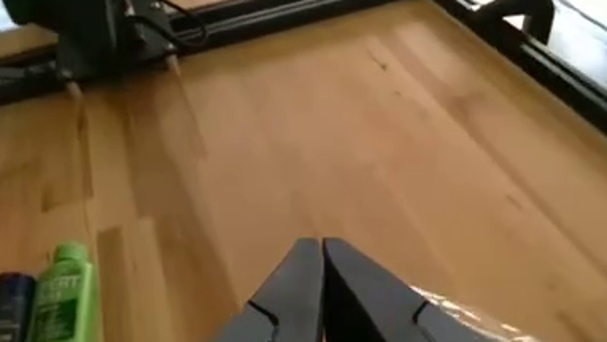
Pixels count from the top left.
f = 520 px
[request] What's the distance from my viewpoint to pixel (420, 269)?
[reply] About 34.5 cm
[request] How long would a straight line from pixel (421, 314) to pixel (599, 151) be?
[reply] About 40.2 cm
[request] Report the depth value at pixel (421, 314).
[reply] About 7.1 cm
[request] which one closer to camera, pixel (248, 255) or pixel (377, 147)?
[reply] Pixel (248, 255)
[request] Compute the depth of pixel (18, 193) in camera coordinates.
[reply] About 42.5 cm
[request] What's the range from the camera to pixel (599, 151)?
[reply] About 40.9 cm
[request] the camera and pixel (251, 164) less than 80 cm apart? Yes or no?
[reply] Yes
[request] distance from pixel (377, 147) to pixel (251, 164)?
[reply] About 10.6 cm
